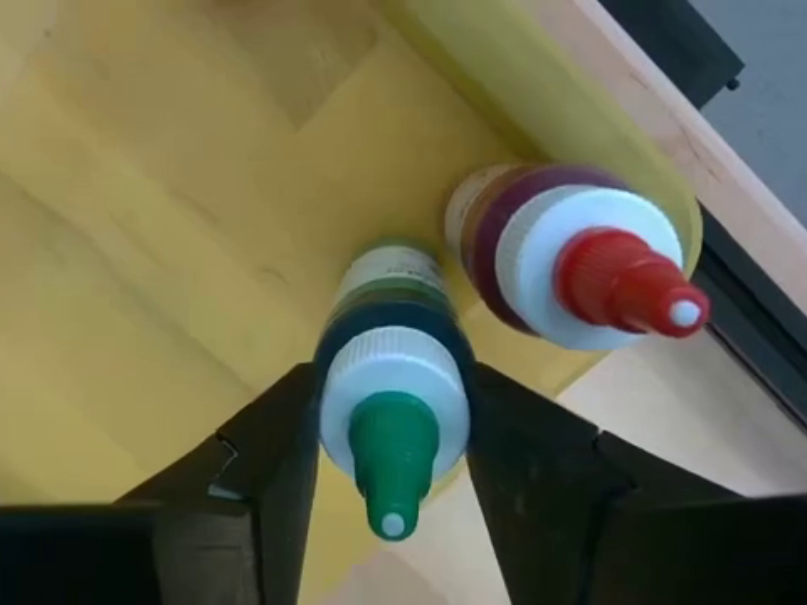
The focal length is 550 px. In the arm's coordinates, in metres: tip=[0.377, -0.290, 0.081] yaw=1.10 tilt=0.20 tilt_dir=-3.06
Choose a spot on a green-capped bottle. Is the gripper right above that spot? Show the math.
Green-capped bottle: at (394, 412)
Spot straight below the gripper: (400, 392)
Offset right in the picture ≈ 0.000 m
Offset up in the picture ≈ 0.004 m
Picture right, in the arm's axes = (cos(yaw), sin(yaw)) = (cos(1.10), sin(1.10)) = (0.454, 0.891)
Picture up, in the arm's axes = (-sin(yaw), cos(yaw)) = (-0.891, 0.454)
Move = offset right · picture right + offset up · picture up = 0.000 · (0.454, 0.891) + 0.004 · (-0.891, 0.454) = (-0.004, 0.002) m
New position = tip + move = (0.377, -0.290) + (-0.004, 0.002) = (0.373, -0.288) m
Length of the move = √((-0.004)² + 0.002²) = 0.004 m
Lined up (within 0.02 m)? 0.004 < 0.02, so yes
